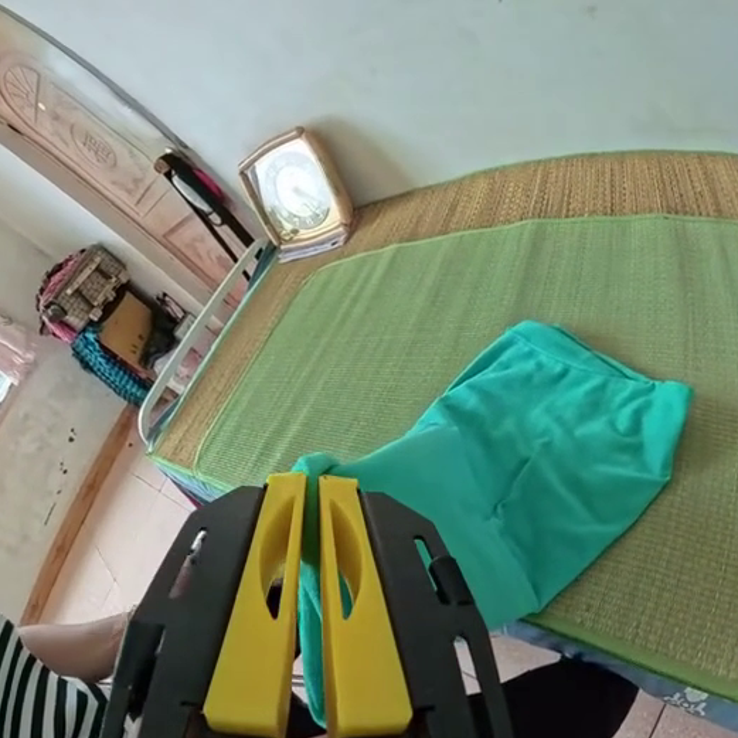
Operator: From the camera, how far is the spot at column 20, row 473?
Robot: About 2.17 metres
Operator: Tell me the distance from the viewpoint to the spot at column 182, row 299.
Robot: About 2.40 metres
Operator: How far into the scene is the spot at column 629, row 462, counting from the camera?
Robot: About 0.43 metres
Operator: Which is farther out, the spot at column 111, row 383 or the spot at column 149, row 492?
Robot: The spot at column 111, row 383
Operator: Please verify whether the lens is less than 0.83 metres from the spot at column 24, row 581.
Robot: No
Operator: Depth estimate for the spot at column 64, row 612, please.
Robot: About 1.92 metres
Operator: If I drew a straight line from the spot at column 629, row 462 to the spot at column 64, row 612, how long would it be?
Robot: About 3.32 metres
